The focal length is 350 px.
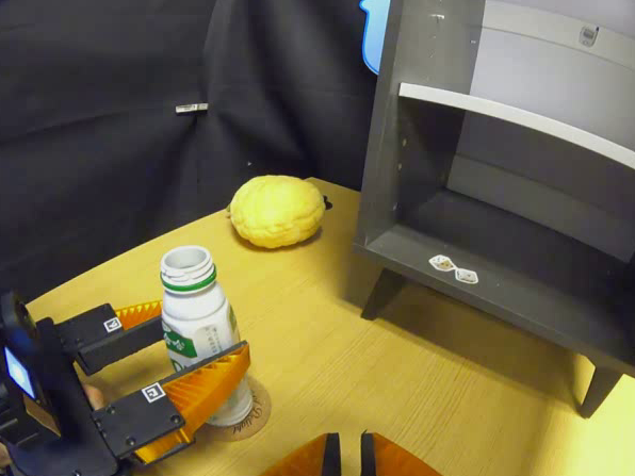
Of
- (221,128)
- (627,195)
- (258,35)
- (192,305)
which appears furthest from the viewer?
(221,128)

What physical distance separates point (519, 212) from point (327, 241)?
12.89 inches

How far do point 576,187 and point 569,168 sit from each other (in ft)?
0.116

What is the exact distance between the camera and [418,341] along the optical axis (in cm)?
38.8

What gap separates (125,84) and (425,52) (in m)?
0.771

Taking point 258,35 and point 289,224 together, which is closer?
point 289,224

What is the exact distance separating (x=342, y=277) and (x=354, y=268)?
0.100 ft

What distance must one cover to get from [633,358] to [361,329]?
0.322 metres

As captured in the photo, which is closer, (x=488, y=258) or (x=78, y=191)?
(x=488, y=258)

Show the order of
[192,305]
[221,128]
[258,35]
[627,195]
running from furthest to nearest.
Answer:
[221,128] > [258,35] > [627,195] > [192,305]

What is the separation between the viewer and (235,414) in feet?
0.844

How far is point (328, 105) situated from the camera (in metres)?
0.753

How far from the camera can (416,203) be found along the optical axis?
1.454ft

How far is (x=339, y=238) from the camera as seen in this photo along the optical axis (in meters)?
0.599

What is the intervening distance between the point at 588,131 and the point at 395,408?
0.512 meters

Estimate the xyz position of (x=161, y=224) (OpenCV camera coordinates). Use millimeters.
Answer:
(-474, -61, 967)

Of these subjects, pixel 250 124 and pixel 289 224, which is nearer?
pixel 289 224

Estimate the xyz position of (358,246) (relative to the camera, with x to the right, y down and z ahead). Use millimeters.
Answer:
(45, 10, 376)

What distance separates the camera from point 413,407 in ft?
0.990

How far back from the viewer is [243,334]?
1.290 ft

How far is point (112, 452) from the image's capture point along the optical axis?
0.126m

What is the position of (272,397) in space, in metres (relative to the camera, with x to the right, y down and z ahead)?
(-0.050, 0.182, 0.312)

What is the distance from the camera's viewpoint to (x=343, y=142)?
2.549ft
